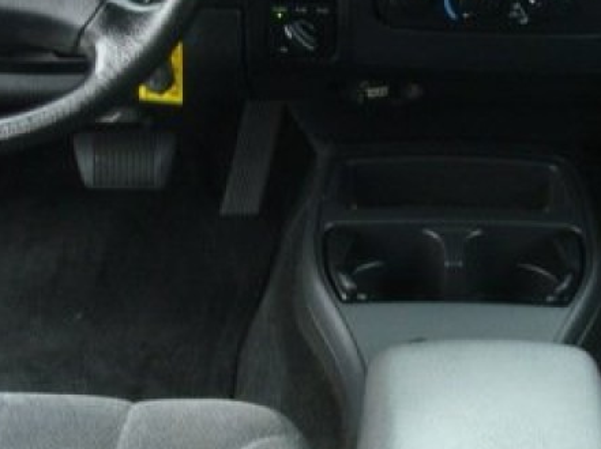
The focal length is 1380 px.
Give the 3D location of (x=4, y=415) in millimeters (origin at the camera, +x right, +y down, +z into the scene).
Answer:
(-308, 199, 1442)

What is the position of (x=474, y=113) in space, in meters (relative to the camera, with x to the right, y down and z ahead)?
(0.26, -0.17, 2.06)

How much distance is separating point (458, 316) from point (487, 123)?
1.24 ft

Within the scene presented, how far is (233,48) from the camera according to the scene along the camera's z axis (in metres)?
1.71

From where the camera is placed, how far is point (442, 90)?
5.97 feet

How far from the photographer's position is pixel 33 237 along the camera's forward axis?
2.33 metres

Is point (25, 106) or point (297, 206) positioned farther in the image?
point (297, 206)

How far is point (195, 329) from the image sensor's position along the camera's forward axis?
88.2 inches

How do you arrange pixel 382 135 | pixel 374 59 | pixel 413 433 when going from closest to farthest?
pixel 413 433
pixel 374 59
pixel 382 135

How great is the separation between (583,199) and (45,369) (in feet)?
2.89

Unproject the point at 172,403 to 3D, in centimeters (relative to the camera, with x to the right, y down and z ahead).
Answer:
(-14, 19, 147)

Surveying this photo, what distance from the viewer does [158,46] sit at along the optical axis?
1308mm

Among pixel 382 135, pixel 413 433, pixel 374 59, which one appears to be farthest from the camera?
pixel 382 135

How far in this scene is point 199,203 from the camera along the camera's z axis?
7.55ft

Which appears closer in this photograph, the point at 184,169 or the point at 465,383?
the point at 465,383

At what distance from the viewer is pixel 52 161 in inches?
91.3

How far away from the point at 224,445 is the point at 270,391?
71 centimetres

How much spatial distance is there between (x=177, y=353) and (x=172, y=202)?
0.85ft

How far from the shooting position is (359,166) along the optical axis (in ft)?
6.73

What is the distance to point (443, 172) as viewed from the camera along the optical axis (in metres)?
2.05

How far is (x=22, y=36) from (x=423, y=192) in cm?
82

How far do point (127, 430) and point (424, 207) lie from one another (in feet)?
2.42

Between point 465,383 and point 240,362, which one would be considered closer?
point 465,383
